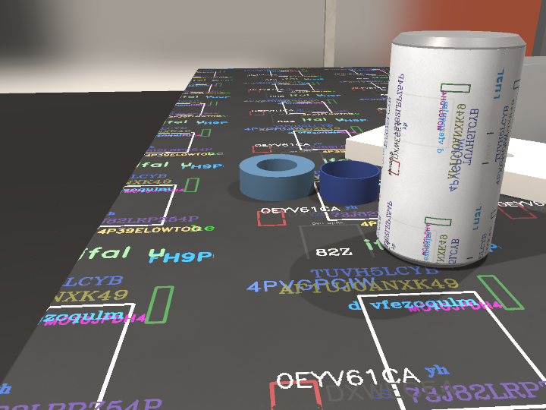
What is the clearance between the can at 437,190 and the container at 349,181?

Approximately 39 millimeters

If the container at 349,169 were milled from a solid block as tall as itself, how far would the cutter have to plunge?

Approximately 15 millimeters

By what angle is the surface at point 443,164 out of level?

Approximately 90 degrees

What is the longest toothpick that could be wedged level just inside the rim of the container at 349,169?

Approximately 43 millimeters

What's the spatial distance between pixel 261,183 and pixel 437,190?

Approximately 145 millimeters

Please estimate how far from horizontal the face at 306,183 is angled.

Approximately 90 degrees

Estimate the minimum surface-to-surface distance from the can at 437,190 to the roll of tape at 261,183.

Approximately 75 millimeters

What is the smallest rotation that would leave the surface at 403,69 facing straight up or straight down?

Approximately 90 degrees

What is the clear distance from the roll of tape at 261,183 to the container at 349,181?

Approximately 5 millimeters

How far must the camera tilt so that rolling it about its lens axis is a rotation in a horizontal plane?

Approximately 68 degrees

